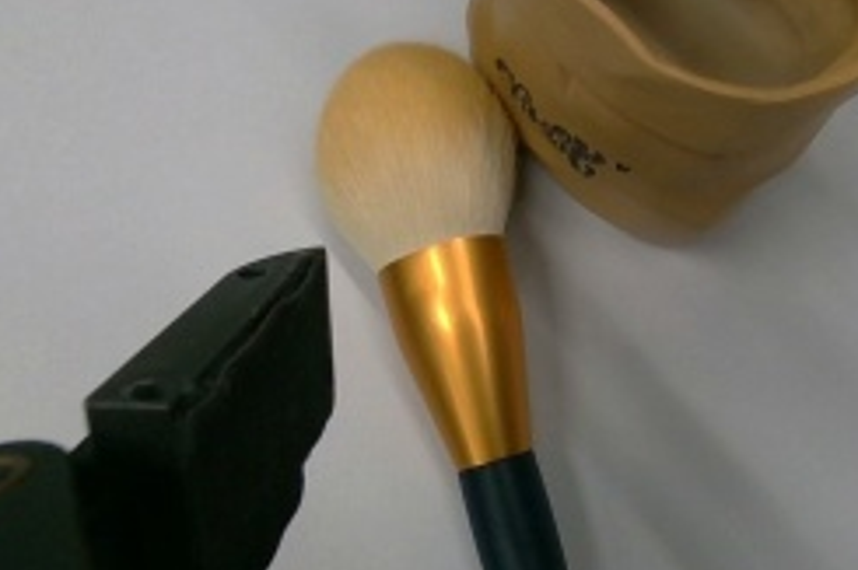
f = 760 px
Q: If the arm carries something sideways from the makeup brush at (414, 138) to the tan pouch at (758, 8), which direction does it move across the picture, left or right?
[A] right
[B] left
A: [A]
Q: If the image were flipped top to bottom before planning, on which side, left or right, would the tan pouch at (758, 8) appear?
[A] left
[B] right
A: [B]
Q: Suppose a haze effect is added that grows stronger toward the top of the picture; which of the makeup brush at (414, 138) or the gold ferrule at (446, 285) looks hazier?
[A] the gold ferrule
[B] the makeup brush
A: [B]
